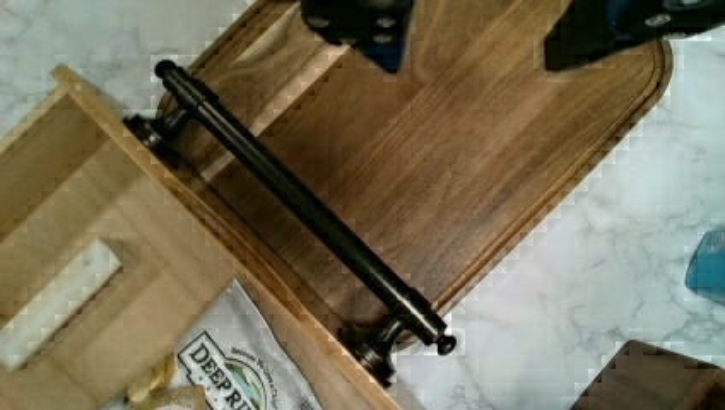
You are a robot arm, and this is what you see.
Question: Between the darker brown board located at (477, 146) and the long dark metal handle located at (300, 200), what's closest to the camera?
Answer: long dark metal handle

Question: What distance separates point (412, 376) from the camera in centimeters?
Answer: 44.0

Question: What's the camera's distance to point (525, 156) in centimeters?
Answer: 45.4

Question: what depth is point (587, 69) at
[centimeters]
Answer: 46.2

Question: i need the depth for point (524, 40)
[centimeters]
Answer: 46.7

Question: Let me know the depth of point (187, 45). [centimeters]
Answer: 48.2

Question: What is the direct line distance between the darker brown board located at (477, 146) and the long dark metal handle located at (300, 200) in centimeters?
Answer: 16.8

